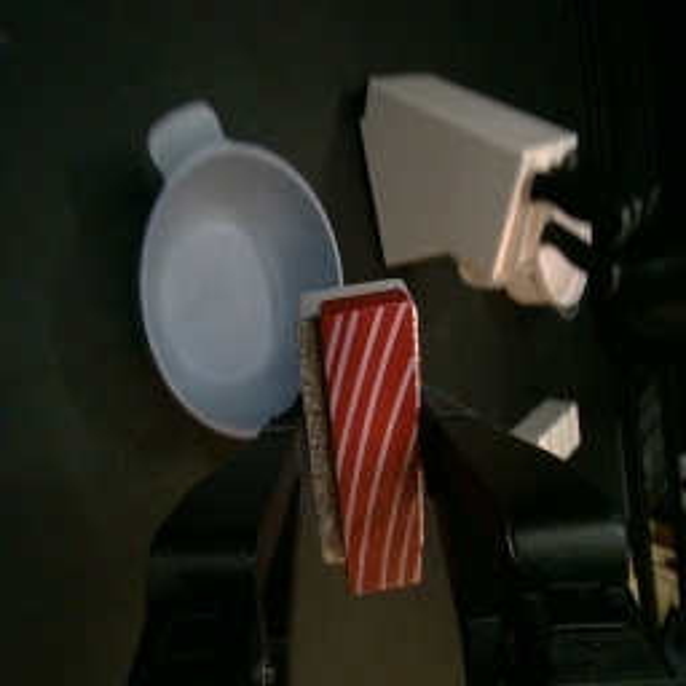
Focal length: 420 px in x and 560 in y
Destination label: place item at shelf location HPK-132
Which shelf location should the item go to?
The item should go to shelf location HPK-132.
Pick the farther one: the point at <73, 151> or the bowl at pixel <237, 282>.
bowl at pixel <237, 282>
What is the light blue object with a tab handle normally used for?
Holding food
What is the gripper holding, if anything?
It is holding a block-like piece with a red, white-striped top, which looks like toy sushi.
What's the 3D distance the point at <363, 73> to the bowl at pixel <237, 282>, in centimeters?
18.3
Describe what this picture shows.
A black gripper holds a red and white striped piece above a dark surface, with a light blue bowl and some whitish objects nearby.
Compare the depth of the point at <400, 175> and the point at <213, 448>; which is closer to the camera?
point at <213, 448>
